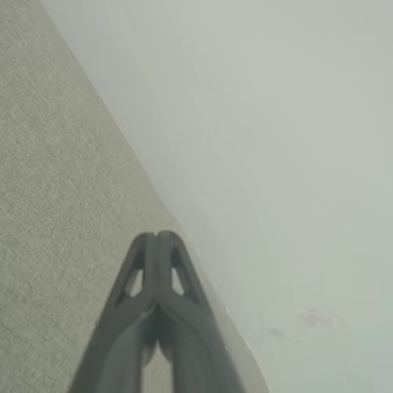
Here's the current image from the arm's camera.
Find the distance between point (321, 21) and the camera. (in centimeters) 55.7 cm
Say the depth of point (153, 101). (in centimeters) 62.9 cm
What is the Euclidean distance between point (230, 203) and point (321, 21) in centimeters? 32.4 cm
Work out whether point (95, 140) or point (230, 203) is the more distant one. point (230, 203)
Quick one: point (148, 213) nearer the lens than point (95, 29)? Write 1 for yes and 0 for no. 1
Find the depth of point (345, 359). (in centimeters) 96.5 cm
